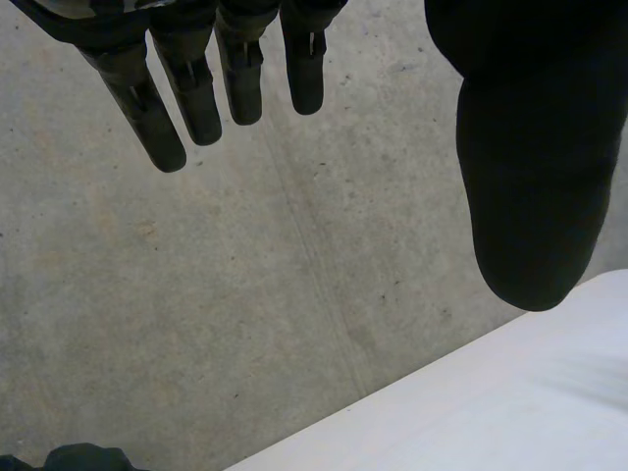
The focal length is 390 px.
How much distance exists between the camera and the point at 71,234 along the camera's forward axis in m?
0.59

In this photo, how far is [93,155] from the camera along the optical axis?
612mm

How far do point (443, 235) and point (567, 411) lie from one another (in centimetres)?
38.7

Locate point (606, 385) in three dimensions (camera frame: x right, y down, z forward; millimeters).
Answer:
(360, 181, 471)

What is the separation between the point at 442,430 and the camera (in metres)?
0.51

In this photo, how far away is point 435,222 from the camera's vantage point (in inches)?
30.29

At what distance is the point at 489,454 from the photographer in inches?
16.81

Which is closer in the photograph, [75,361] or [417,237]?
[75,361]

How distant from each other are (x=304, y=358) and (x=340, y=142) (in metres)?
0.40

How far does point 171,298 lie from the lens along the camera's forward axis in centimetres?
62.4

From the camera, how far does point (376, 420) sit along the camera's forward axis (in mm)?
595

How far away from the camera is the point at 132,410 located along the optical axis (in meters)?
0.59

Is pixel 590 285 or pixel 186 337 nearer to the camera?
pixel 186 337

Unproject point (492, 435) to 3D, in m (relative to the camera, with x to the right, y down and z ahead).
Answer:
(0.213, 0.236, 0.459)

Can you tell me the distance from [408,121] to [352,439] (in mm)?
588

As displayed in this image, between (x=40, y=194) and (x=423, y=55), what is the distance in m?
0.75

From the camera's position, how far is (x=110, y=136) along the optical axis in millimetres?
621

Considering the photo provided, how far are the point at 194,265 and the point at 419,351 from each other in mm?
445

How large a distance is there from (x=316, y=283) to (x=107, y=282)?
0.34 meters

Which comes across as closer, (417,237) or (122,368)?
(122,368)

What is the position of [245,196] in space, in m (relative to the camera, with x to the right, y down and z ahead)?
(-0.121, -0.073, 0.673)
